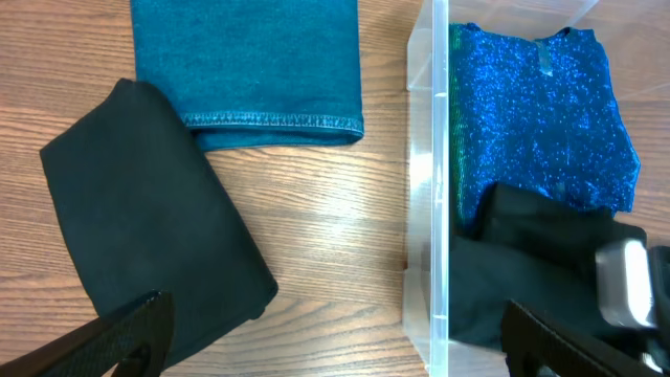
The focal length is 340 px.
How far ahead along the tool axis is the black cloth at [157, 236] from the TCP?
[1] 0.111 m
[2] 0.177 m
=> [2] 0.177 m
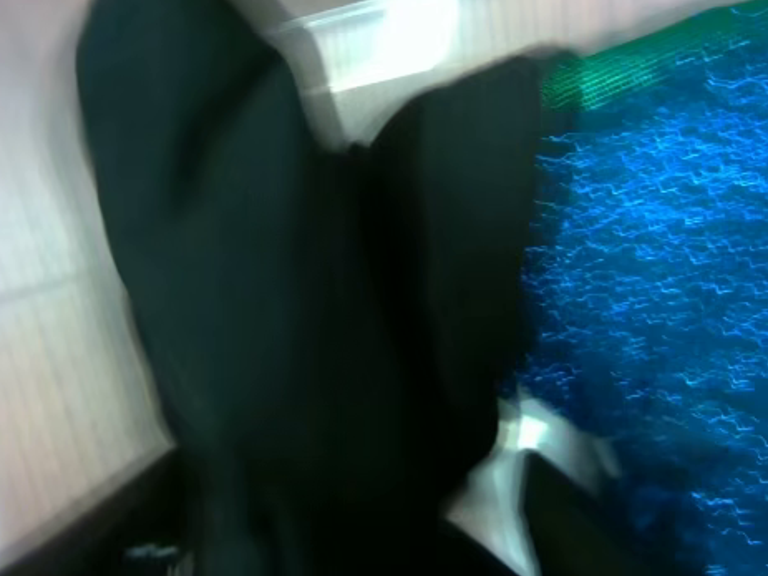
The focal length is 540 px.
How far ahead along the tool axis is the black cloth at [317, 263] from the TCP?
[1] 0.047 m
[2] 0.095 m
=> [2] 0.095 m
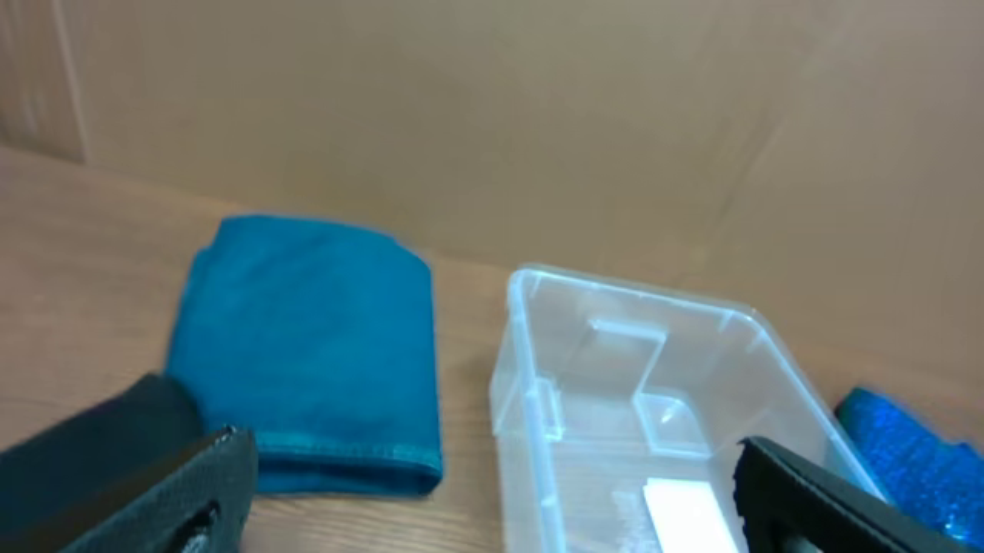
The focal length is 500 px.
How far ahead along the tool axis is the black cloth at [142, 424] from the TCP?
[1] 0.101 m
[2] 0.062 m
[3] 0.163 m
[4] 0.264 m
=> [3] 0.163 m
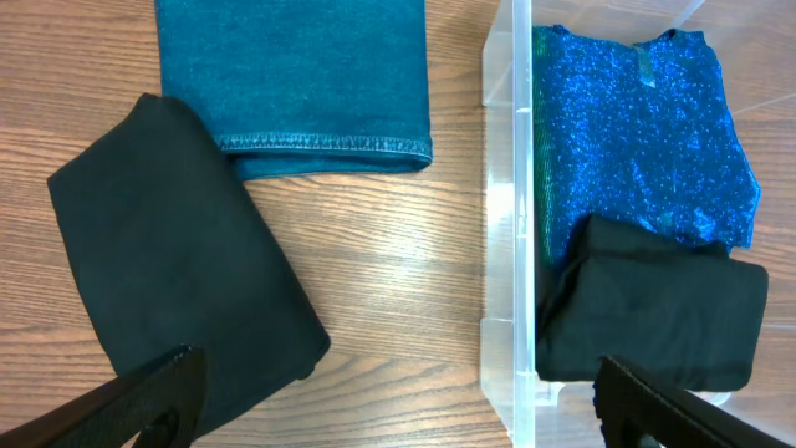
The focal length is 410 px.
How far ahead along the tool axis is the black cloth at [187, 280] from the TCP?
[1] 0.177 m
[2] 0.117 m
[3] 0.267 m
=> [1] 0.177 m
